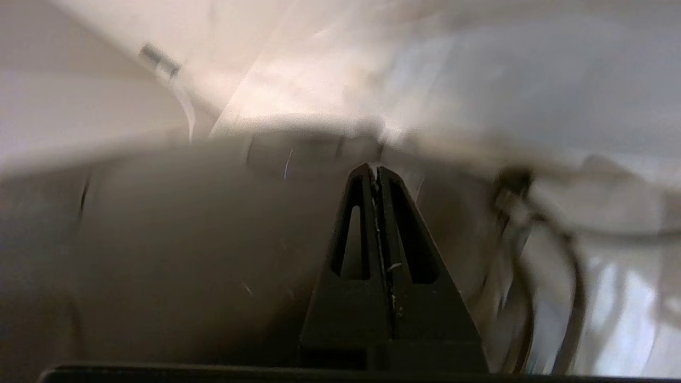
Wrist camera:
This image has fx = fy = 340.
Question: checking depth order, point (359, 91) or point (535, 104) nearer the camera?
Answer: Point (535, 104).

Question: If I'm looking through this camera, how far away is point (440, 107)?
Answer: 37.8 cm.

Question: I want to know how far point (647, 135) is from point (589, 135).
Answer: 3.7 cm.

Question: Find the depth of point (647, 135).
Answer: 25.4 cm.

